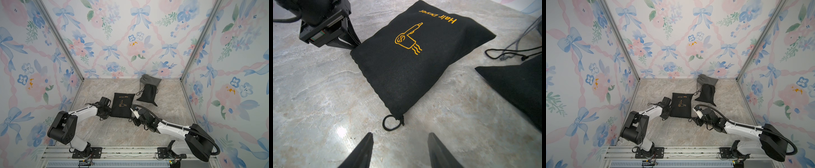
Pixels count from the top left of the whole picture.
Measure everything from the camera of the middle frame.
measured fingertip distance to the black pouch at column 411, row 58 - 12.5 cm
